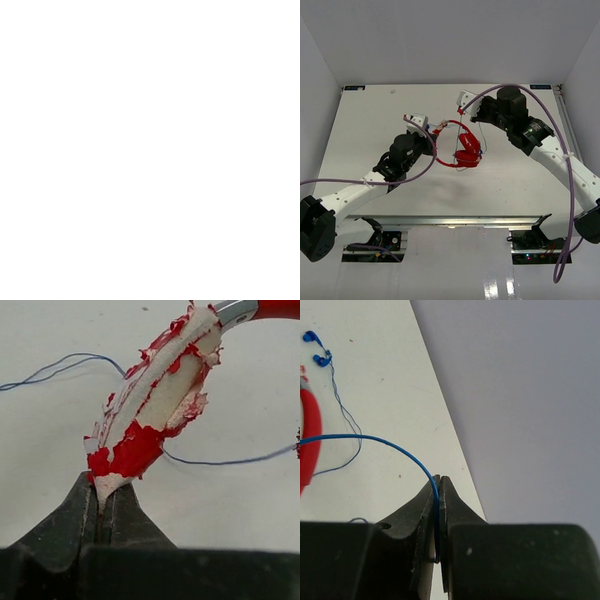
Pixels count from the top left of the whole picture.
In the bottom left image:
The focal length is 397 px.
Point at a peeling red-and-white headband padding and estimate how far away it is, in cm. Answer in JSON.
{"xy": [155, 401], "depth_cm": 12.4}
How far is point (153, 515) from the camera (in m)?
0.352
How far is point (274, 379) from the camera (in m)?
0.461
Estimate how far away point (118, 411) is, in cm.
12.6
